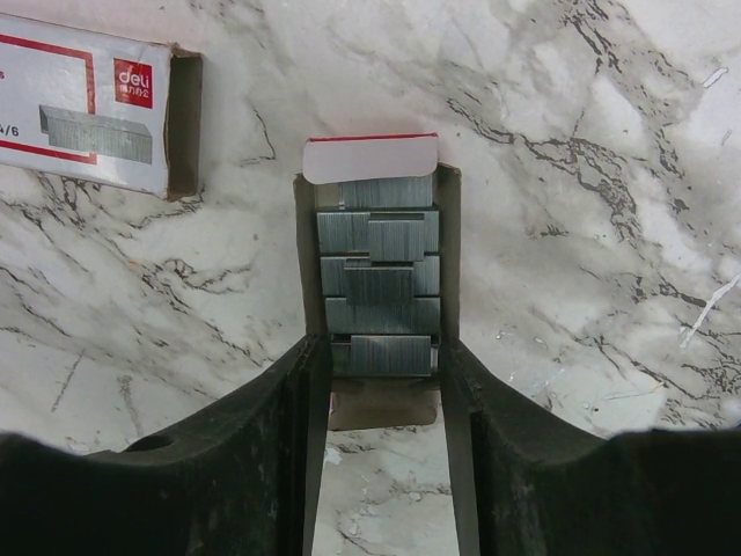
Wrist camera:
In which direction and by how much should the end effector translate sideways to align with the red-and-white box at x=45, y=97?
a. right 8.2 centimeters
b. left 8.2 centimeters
b
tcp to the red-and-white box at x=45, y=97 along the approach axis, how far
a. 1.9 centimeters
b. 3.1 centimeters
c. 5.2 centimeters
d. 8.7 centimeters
b
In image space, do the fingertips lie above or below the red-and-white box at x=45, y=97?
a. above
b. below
b
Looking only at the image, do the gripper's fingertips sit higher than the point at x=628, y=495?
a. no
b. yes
b
